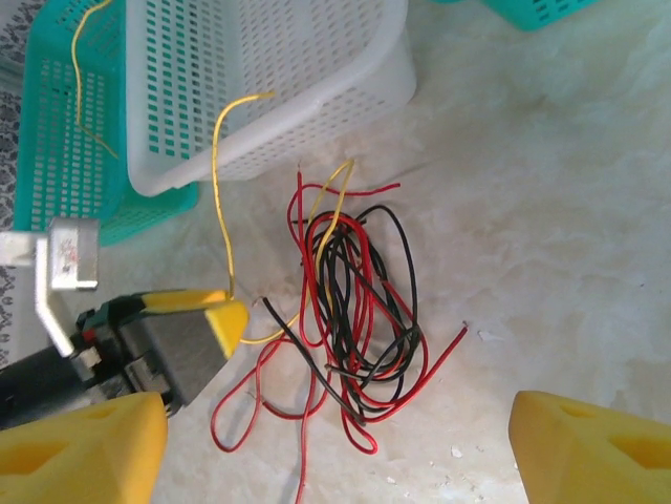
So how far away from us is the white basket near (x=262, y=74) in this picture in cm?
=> 41
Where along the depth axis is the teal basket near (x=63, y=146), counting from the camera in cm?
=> 55
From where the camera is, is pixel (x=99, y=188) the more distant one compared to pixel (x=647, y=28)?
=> yep
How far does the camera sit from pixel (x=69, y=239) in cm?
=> 23
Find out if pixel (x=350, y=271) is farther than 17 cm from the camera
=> yep
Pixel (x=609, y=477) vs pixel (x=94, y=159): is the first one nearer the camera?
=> yep
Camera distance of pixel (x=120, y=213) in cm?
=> 38
